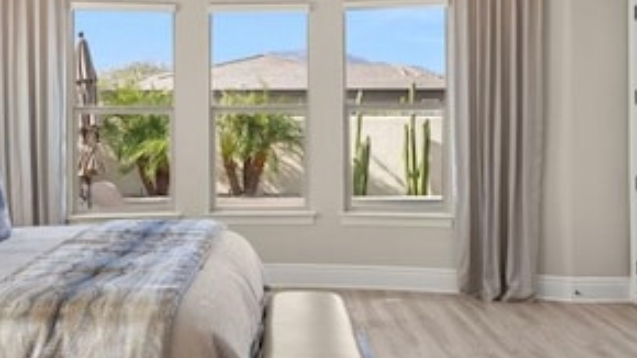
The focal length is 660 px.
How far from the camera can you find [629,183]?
470 cm

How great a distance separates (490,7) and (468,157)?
108 cm

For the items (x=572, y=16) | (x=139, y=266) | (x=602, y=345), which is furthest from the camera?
(x=572, y=16)

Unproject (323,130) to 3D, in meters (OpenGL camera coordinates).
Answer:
(0.03, 0.38, -5.06)

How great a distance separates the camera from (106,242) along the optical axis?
246cm

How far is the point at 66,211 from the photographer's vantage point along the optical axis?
4827 mm

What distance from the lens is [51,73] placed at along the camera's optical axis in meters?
4.61

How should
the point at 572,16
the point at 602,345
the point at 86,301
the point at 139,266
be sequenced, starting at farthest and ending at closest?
the point at 572,16, the point at 602,345, the point at 139,266, the point at 86,301

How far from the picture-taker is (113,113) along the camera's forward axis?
5002 millimetres

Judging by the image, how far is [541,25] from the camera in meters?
4.70

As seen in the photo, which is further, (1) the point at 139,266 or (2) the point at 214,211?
(2) the point at 214,211

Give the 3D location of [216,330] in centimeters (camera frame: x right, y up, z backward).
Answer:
(-27, -39, -169)

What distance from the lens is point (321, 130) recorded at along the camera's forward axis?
199 inches

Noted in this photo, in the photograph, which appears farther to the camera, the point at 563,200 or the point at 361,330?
the point at 563,200

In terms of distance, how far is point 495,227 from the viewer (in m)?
4.77

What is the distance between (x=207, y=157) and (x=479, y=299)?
2239 millimetres

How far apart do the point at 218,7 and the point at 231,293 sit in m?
3.33

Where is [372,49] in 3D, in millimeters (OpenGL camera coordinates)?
(407, 1016, -5116)

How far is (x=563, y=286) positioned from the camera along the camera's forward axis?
4789 millimetres

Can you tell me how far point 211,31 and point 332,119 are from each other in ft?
3.82

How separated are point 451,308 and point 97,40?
3283 millimetres

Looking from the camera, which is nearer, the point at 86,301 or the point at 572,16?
the point at 86,301

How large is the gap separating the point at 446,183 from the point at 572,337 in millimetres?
1546
